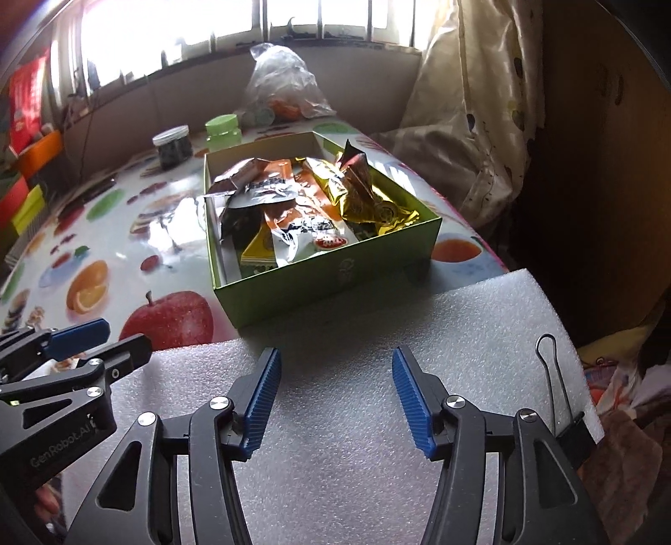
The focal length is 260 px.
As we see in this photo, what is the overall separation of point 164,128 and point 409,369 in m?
0.767

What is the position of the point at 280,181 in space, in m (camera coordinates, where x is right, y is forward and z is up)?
(-0.045, 0.201, 0.087)

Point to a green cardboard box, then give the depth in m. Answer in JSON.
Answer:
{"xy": [331, 281], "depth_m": 0.153}

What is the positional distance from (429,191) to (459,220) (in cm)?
5.3

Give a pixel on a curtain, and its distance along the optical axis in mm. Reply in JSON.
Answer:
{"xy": [474, 105], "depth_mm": 415}

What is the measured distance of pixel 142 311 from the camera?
15.4cm

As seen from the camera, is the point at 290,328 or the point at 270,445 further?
the point at 290,328

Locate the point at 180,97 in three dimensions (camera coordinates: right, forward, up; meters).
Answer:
(-0.401, 0.445, 0.489)

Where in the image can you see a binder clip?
(558, 390)

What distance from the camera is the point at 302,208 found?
0.181 m

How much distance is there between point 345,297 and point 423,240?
0.066 metres

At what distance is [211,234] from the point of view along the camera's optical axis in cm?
16.3

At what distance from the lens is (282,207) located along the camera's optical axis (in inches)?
7.09

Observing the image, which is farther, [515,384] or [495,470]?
[515,384]

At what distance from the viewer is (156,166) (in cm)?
37.0

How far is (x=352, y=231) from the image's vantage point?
6.83 inches

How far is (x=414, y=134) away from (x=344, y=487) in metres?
0.682

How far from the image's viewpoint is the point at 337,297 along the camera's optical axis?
0.530 feet

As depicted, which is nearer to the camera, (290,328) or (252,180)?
(290,328)

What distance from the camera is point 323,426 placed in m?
0.108
